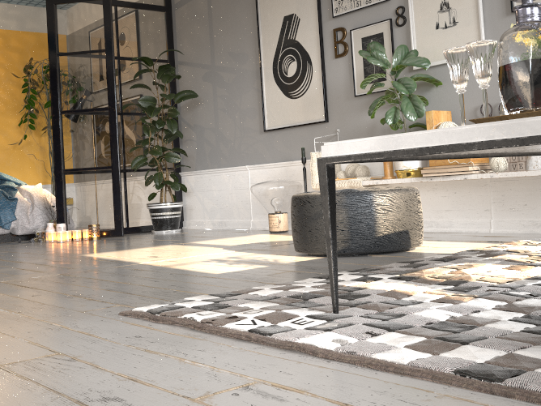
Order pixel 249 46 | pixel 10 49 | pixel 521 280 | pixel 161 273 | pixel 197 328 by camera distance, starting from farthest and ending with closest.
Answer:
pixel 10 49
pixel 249 46
pixel 161 273
pixel 521 280
pixel 197 328

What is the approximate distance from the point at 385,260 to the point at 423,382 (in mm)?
2114

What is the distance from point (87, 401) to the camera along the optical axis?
1410 mm

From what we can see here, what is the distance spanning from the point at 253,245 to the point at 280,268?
1489 mm

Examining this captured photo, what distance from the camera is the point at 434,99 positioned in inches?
198

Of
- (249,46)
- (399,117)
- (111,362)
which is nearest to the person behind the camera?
(111,362)

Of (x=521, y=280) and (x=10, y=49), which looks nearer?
(x=521, y=280)

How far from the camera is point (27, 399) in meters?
1.45

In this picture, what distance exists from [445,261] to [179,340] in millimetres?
1577

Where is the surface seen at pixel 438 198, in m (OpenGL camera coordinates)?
(1.18, 0.03, -5.07)

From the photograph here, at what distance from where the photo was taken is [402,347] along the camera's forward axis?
1.64 meters

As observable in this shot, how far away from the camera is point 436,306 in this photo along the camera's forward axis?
81.9 inches

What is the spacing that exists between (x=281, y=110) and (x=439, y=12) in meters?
1.80

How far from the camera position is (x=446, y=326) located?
1842mm

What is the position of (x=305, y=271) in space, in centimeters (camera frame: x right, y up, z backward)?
(16, -31, -325)

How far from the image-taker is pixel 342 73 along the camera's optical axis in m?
5.70

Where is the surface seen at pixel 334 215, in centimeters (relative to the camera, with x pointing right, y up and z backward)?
(18, -3, -206)

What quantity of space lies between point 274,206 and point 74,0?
282cm

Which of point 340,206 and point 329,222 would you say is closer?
point 329,222

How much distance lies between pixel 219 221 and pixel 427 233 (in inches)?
104

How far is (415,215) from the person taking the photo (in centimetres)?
385

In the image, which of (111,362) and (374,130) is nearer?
(111,362)

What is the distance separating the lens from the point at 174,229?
696 cm
